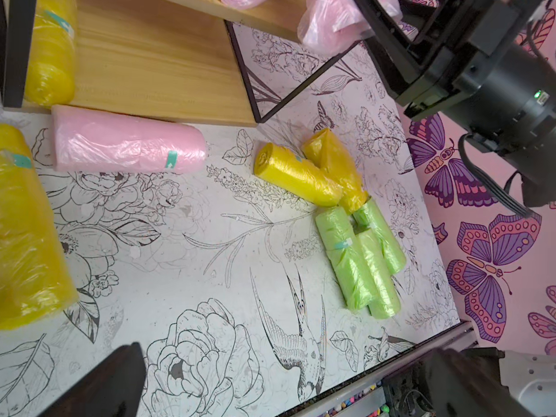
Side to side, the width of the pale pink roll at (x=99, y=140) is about 0.051 m.
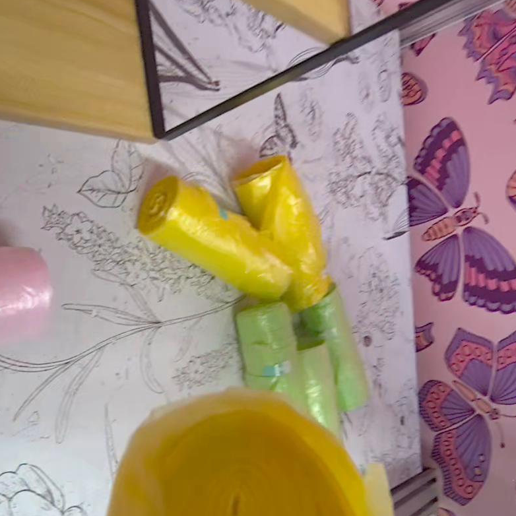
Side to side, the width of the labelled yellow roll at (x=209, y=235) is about 0.047 m.
